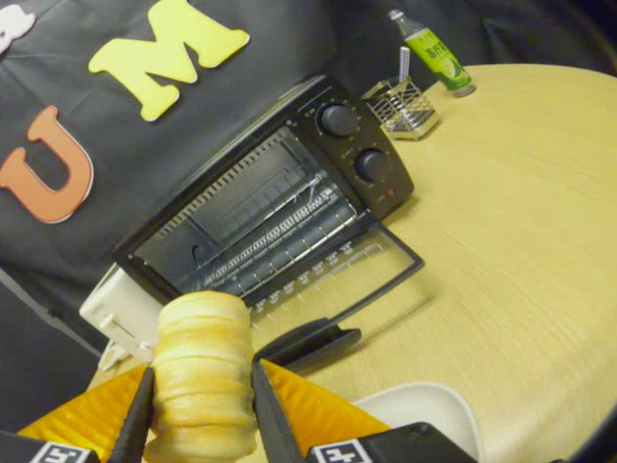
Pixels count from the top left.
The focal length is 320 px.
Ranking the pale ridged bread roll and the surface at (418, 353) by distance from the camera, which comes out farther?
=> the surface at (418, 353)
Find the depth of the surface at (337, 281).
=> 33.3 cm
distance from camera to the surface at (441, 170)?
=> 38.6 cm
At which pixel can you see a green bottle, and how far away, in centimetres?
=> (436, 56), 42.5 cm
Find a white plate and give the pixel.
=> (434, 409)
